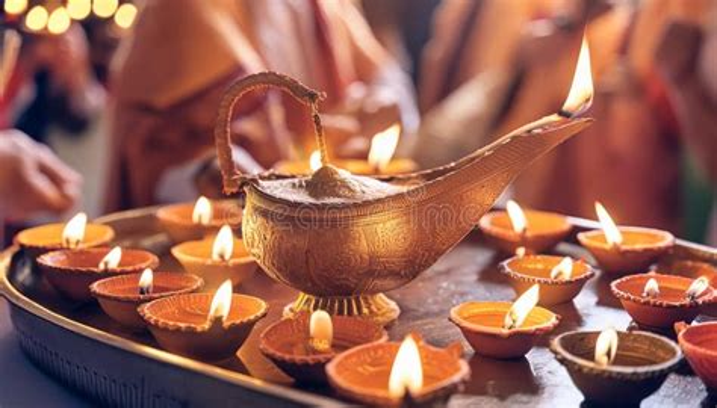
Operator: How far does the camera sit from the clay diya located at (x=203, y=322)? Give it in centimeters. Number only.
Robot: 85.4
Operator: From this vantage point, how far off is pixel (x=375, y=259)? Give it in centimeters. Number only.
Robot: 86.7
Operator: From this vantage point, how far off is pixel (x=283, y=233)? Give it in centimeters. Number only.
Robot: 86.2
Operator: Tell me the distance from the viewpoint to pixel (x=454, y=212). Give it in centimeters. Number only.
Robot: 87.8
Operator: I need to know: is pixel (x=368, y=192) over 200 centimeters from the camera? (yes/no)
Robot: No.
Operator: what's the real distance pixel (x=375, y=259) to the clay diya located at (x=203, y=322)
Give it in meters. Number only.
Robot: 0.100
